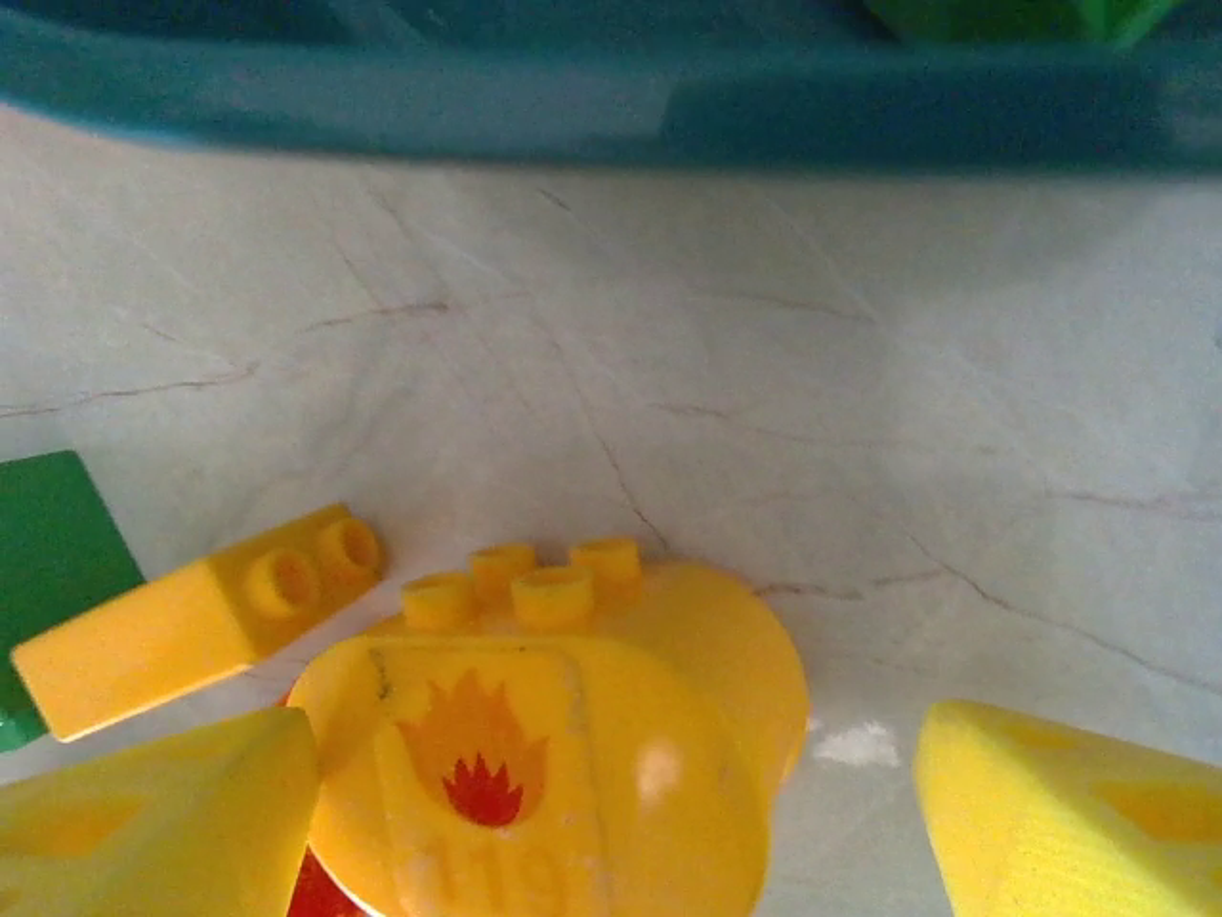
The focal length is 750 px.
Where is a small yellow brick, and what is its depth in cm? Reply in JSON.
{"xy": [191, 621], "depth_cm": 9.6}
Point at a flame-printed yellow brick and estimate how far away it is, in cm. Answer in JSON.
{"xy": [573, 707], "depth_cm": 8.1}
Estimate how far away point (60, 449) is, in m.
0.136
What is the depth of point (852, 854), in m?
0.114
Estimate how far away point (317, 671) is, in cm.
9.3
